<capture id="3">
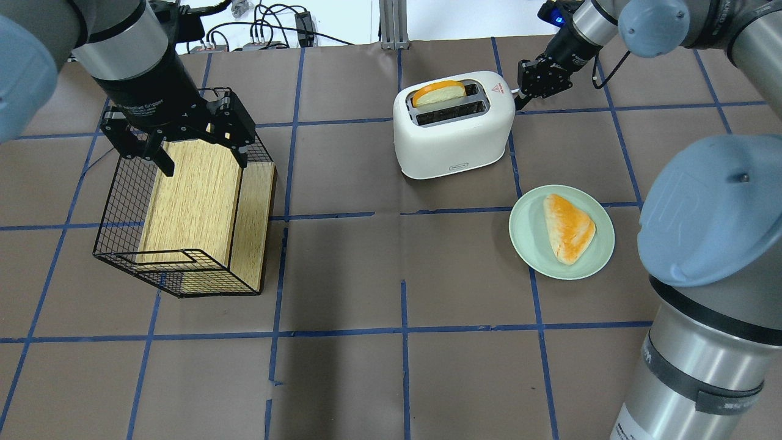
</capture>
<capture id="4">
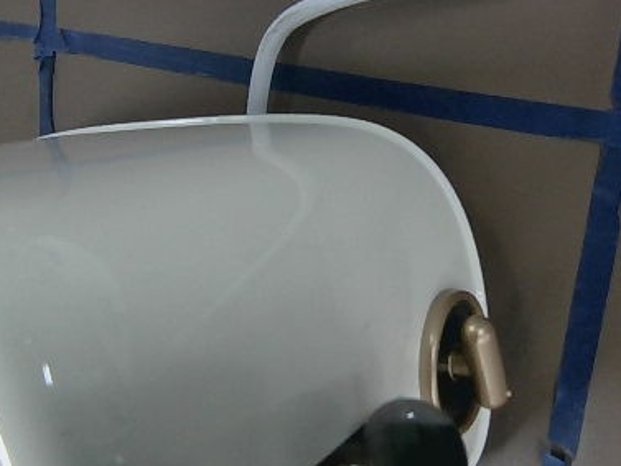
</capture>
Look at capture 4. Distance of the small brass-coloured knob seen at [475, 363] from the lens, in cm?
20.1 cm
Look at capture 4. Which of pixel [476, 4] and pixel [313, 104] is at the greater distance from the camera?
pixel [313, 104]
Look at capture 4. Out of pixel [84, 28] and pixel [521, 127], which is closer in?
pixel [521, 127]
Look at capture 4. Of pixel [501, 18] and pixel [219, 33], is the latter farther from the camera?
yes
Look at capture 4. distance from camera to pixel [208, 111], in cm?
29.5 cm
